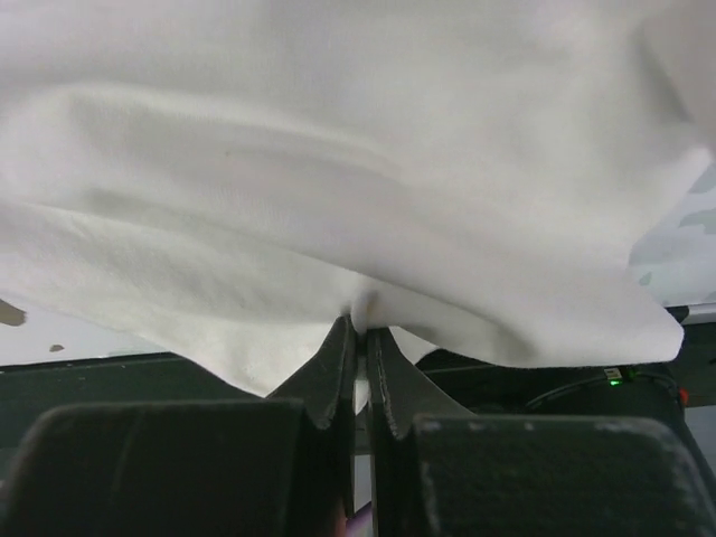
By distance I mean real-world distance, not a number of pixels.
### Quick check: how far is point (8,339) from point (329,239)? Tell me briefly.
Estimated: 12.3 cm.

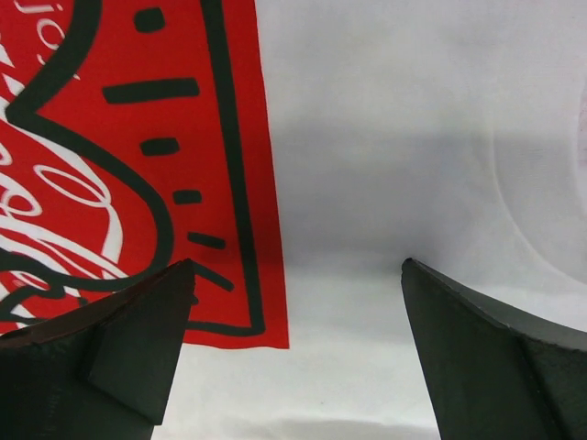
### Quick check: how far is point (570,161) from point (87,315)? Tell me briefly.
Estimated: 15.5 cm.

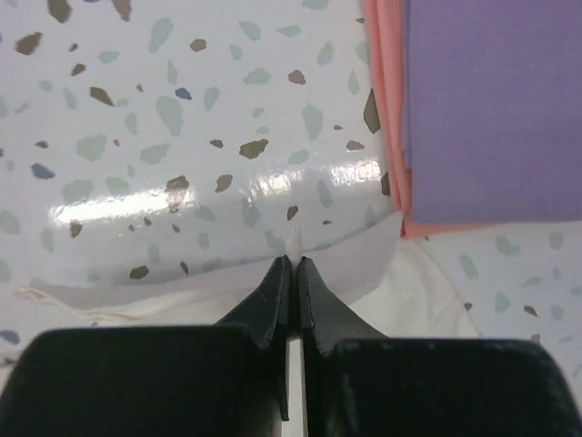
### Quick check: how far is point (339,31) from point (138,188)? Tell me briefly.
Estimated: 16.3 cm.

